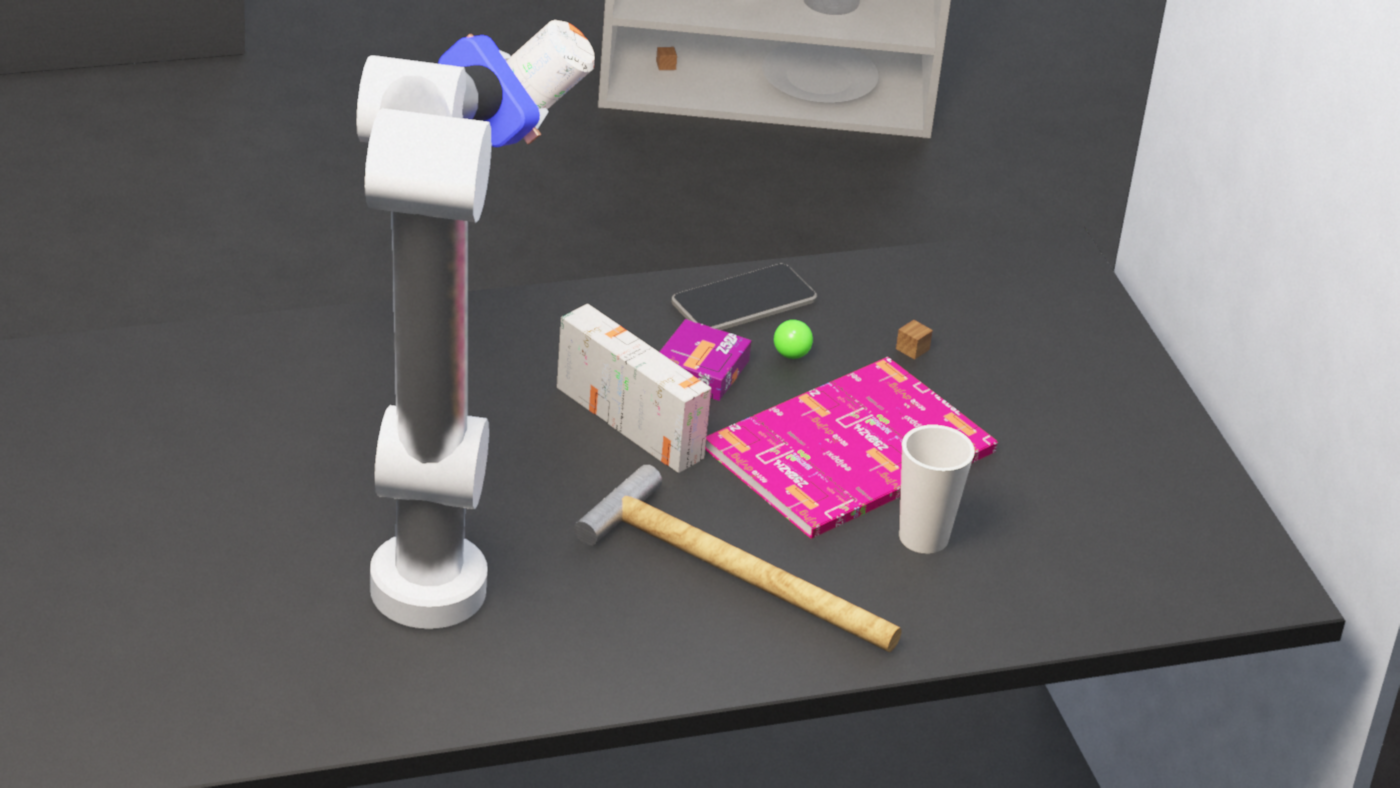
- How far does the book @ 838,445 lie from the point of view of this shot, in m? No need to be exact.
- approximately 3.1 metres
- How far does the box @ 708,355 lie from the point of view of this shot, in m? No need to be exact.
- approximately 3.1 metres
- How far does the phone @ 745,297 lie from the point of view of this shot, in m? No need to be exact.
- approximately 3.3 metres
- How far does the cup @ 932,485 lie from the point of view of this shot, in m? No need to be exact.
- approximately 2.9 metres
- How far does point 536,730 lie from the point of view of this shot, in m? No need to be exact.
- approximately 2.7 metres
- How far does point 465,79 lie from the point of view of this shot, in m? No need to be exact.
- approximately 2.9 metres
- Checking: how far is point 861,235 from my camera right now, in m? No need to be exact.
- approximately 4.6 metres
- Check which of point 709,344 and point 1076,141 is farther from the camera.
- point 1076,141
